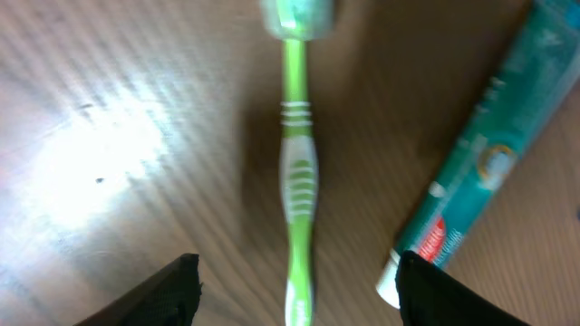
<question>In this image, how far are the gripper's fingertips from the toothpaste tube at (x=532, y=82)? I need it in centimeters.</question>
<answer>Measured from the fingertips, the toothpaste tube is 11.4 centimeters away.</answer>
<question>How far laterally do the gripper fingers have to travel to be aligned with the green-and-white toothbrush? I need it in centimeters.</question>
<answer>To be in line with the green-and-white toothbrush, the fingertips should slide 0.4 centimeters to the right.</answer>
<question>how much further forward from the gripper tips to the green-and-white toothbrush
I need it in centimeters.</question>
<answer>The green-and-white toothbrush lies ahead of the gripper tips, along the gripper axis, by 4.3 centimeters.</answer>
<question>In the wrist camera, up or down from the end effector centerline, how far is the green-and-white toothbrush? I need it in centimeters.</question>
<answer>To line the gripper up with the green-and-white toothbrush in its own frame, it must move 7.3 centimeters up.</answer>
